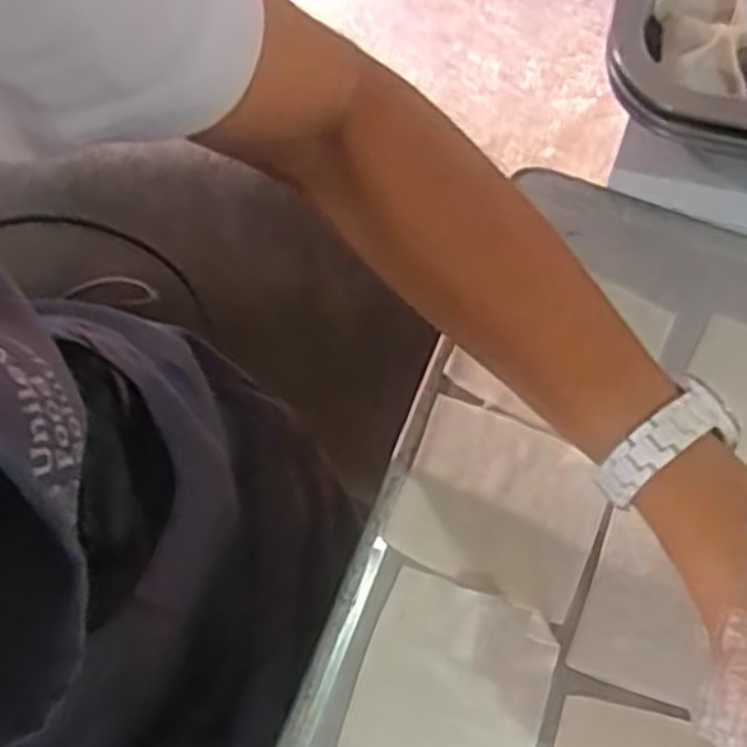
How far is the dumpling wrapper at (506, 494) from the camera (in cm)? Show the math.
Opposite edges: (409, 470), (591, 547)
Actual size: about 8.5 cm
Apparent size = sqrt((591 - 409)^2 + (547 - 470)^2) = 198 px
Focal length: about 880 px
Distance = focal length * actual size / apparent size = 880 * 8.5 / 198 = 37.8 cm
